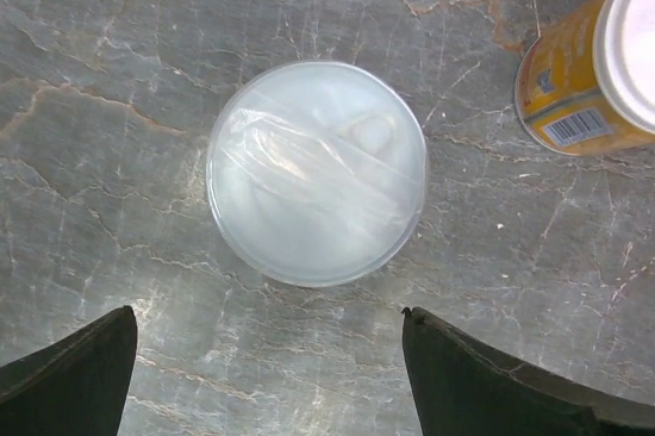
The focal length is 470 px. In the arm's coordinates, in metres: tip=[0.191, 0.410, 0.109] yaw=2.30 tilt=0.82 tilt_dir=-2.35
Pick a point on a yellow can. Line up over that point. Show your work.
Yellow can: pixel (590, 74)
Going straight down, the gripper lands at: (282, 290)
Offset right in the image ≈ 0.115 m
Offset up in the image ≈ 0.087 m
Image right, in the arm's axes = (cos(yaw), sin(yaw)) = (cos(2.30), sin(2.30)) = (-0.666, 0.746)
Image up, in the arm's axes = (-sin(yaw), cos(yaw)) = (-0.746, -0.666)
Move = offset right · image right + offset up · image up = 0.115 · (-0.666, 0.746) + 0.087 · (-0.746, -0.666) = (-0.141, 0.028) m
New position = tip + move = (0.191, 0.410) + (-0.141, 0.028) = (0.050, 0.438) m
Distance to move = √((-0.141)² + 0.028²) = 0.144 m
Already lined up (within 0.02 m)? 0.144 ≥ 0.02, so no
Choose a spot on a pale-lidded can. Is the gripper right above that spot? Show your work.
Pale-lidded can: pixel (317, 172)
Going straight down, the gripper lands at: (282, 290)
Offset right in the image ≈ 0.016 m
Offset up in the image ≈ 0.049 m
Image right, in the arm's axes = (cos(yaw), sin(yaw)) = (cos(2.30), sin(2.30)) = (-0.666, 0.746)
Image up, in the arm's axes = (-sin(yaw), cos(yaw)) = (-0.746, -0.666)
Move = offset right · image right + offset up · image up = 0.016 · (-0.666, 0.746) + 0.049 · (-0.746, -0.666) = (-0.047, -0.021) m
New position = tip + move = (0.191, 0.410) + (-0.047, -0.021) = (0.144, 0.389) m
Distance to move = √((-0.047)² + (-0.021)²) = 0.051 m
Lined up (within 0.02 m)? 0.051 ≥ 0.02, so no
